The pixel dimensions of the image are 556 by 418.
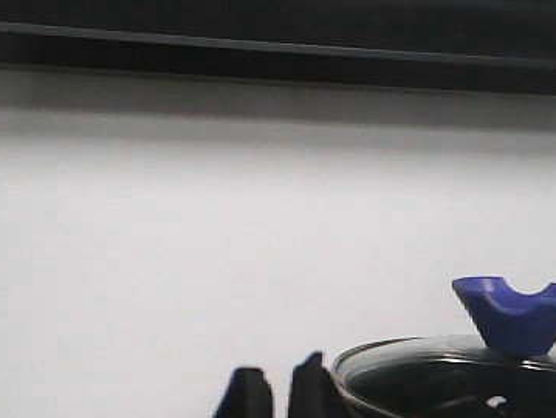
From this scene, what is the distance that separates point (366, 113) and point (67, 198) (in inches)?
9.46

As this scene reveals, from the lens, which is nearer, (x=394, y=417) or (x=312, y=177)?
(x=394, y=417)

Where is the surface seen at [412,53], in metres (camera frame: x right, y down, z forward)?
(0.096, -0.111, 0.544)

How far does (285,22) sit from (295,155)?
107 mm

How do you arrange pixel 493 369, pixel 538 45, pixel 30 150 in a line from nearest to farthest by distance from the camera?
pixel 493 369 → pixel 30 150 → pixel 538 45

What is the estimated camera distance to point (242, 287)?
1.952 ft

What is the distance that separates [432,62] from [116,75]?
0.729 ft

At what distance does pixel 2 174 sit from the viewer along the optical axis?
0.544 m

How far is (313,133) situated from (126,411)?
257 mm

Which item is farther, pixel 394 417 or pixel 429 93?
pixel 429 93

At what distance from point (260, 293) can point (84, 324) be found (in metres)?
0.135

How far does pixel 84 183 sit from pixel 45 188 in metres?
0.027

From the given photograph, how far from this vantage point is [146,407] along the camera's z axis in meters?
0.587

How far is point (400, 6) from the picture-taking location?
0.571m

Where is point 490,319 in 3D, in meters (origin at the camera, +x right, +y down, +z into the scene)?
(0.093, 0.049, 0.336)

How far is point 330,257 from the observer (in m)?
0.611

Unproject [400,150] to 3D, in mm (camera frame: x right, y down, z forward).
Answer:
(99, -47, 619)

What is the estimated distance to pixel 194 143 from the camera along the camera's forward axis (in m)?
0.576

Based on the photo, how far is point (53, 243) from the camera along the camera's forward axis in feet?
1.825

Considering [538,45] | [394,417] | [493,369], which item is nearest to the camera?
[394,417]

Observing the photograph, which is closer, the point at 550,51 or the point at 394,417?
the point at 394,417

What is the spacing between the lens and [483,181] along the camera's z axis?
639mm

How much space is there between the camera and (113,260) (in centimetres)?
56.8
